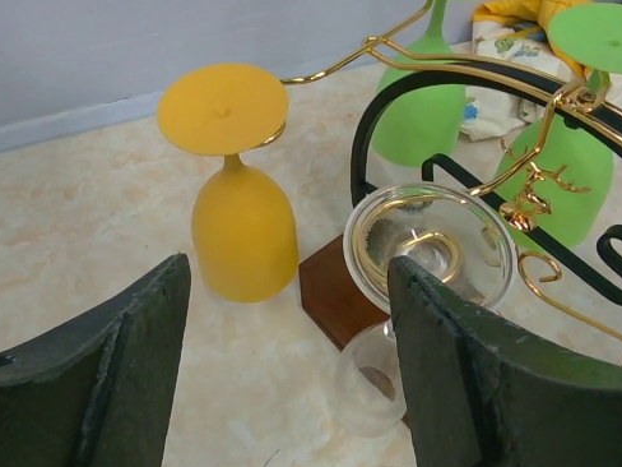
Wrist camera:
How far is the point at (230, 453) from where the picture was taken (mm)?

414 millimetres

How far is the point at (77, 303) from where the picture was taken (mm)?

474 millimetres

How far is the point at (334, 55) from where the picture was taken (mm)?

688 millimetres

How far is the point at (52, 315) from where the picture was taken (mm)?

466 millimetres

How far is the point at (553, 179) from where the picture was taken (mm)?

278 millimetres

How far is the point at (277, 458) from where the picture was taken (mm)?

414 millimetres

